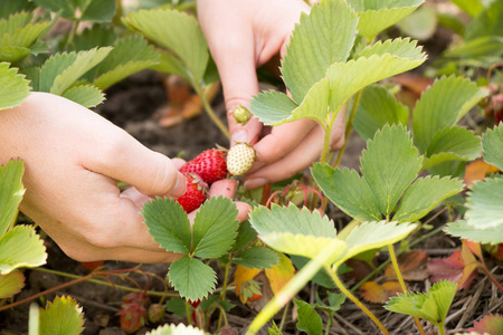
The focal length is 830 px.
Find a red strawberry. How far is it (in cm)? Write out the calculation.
Location: (208, 165)
Endpoints: (180, 170), (226, 163)
Apparent span = sqrt((226 - 180)^2 + (170 - 163)^2) = 47 px
Physical span ≈ 2.7 cm
Depth = focal length * physical span / apparent span = 830 * 2.7 / 47 = 47.7 cm
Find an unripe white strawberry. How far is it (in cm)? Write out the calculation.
Location: (240, 159)
Endpoints: (231, 173), (248, 144)
Apparent span = sqrt((248 - 231)^2 + (173 - 144)^2) = 34 px
Physical span ≈ 1.9 cm
Depth = focal length * physical span / apparent span = 830 * 1.9 / 34 = 46.4 cm
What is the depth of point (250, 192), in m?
0.518
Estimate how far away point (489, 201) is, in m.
0.377
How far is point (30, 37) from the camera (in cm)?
48.7
